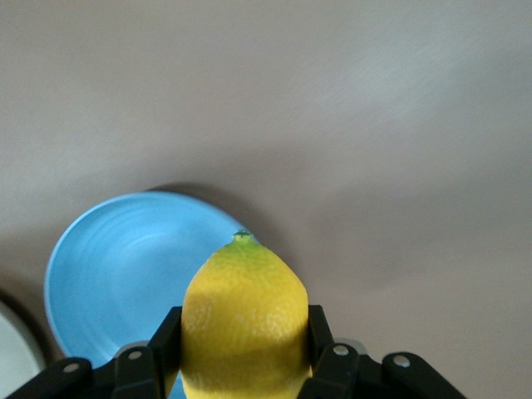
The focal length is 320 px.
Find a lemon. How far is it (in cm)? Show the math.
Location: (244, 316)
Opposite edges: (182, 314), (307, 314)
Size in the image = 307 - 182 = 125 px
Real size ≈ 5.5 cm
Distance from the camera = focal length · real size / size in the image = 320 · 5.5 / 125 = 14.1 cm
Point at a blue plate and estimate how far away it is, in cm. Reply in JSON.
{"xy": [125, 262], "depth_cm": 27.2}
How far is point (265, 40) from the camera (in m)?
0.235
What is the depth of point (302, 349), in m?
0.134
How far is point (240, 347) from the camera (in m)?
0.125
